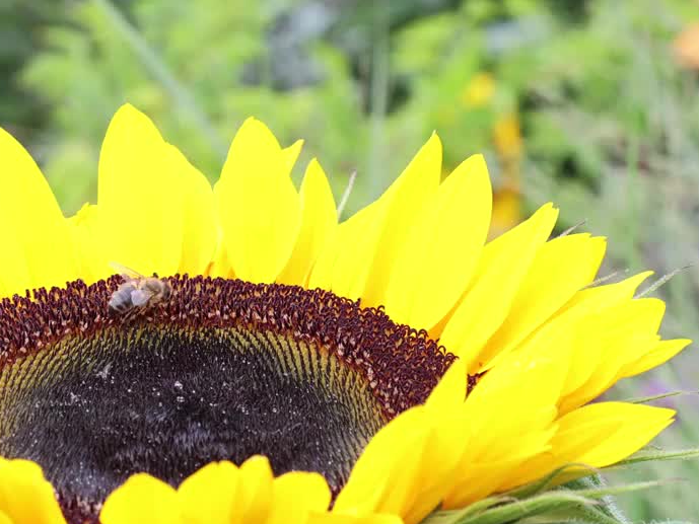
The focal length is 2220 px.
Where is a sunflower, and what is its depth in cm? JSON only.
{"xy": [158, 363], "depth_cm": 48.5}
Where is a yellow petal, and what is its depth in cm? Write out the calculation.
Position in the image: (441, 248)
Edges: (405, 324), (483, 158)
Span in pixels = √((483 − 405)² + (324 − 158)²) = 183 px
Real span ≈ 3.9 cm
Distance from the camera = focal length × real span / span in pixels = 2220 × 3.9 / 183 = 47.3 cm
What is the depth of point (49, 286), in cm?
49.8
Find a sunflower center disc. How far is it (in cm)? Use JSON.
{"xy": [158, 386], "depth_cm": 47.4}
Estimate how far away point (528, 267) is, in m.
0.446
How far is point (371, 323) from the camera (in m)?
0.476
